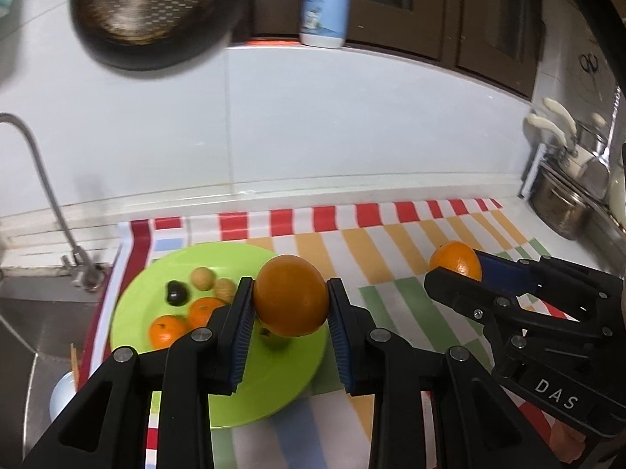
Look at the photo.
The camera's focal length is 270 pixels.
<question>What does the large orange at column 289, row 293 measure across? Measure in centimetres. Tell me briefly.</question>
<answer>Best guess: 3.0 cm.</answer>
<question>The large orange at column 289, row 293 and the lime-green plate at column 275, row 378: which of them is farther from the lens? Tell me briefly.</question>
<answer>The lime-green plate, I'd say.</answer>
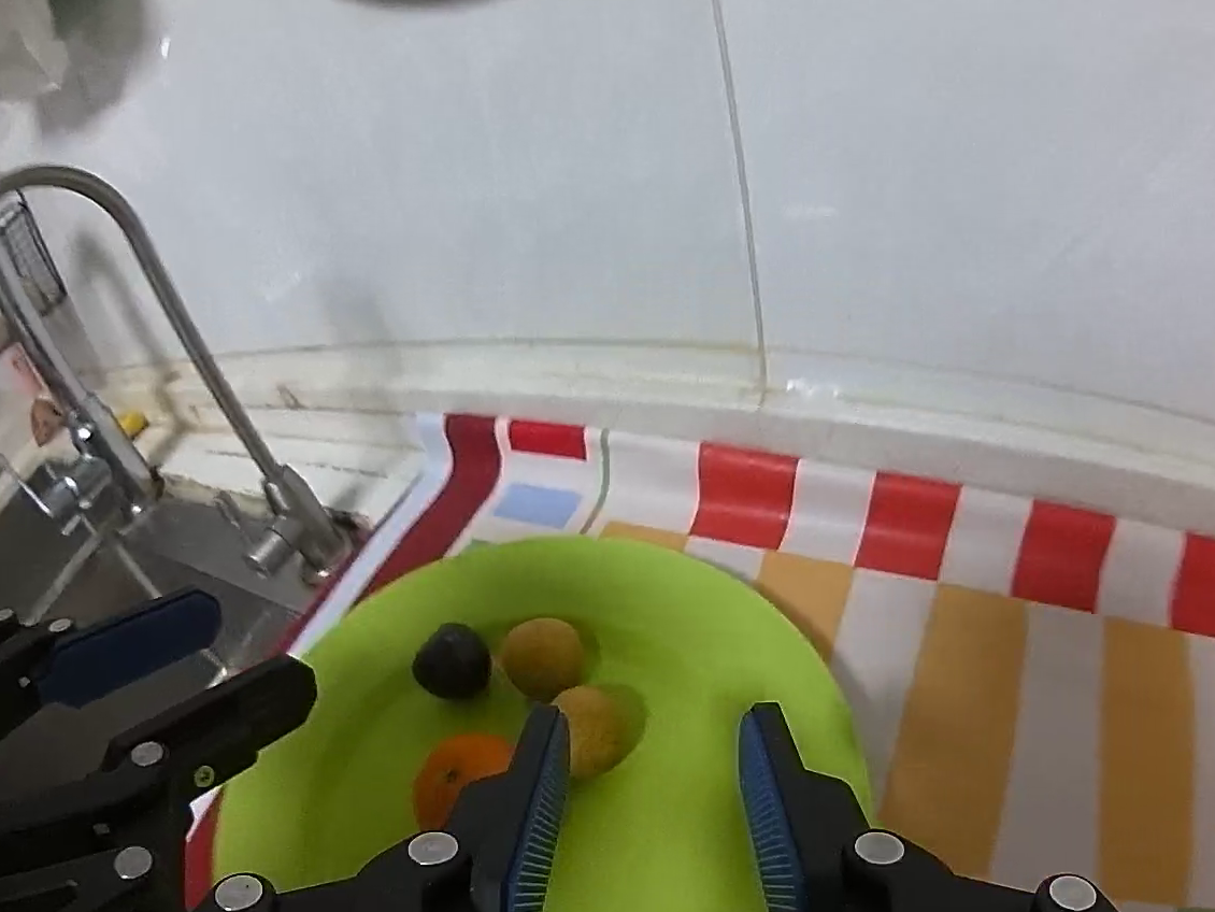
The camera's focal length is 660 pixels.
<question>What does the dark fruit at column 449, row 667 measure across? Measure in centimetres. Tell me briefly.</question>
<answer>Best guess: 2.5 cm.</answer>
